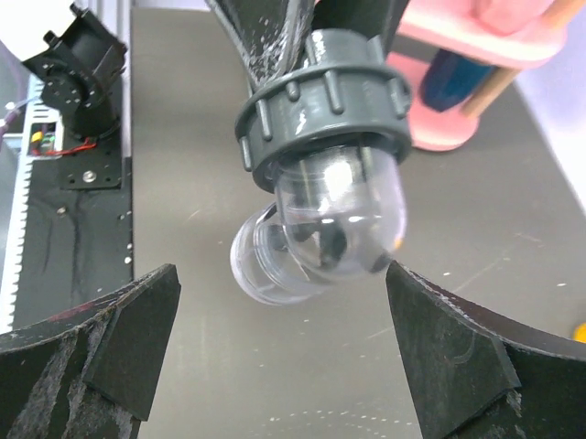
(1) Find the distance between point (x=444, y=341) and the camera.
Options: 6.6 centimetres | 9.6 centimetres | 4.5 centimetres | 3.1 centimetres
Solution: 9.6 centimetres
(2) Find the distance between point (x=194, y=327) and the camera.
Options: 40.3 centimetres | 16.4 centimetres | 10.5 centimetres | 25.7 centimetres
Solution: 40.3 centimetres
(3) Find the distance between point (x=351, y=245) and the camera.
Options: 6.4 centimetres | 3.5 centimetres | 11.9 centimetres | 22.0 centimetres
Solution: 11.9 centimetres
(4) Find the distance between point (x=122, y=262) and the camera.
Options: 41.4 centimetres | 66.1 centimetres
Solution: 41.4 centimetres
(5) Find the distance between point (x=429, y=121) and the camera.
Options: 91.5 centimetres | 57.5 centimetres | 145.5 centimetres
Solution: 57.5 centimetres
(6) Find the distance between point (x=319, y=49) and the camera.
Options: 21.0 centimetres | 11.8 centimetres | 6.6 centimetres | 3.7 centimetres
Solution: 11.8 centimetres
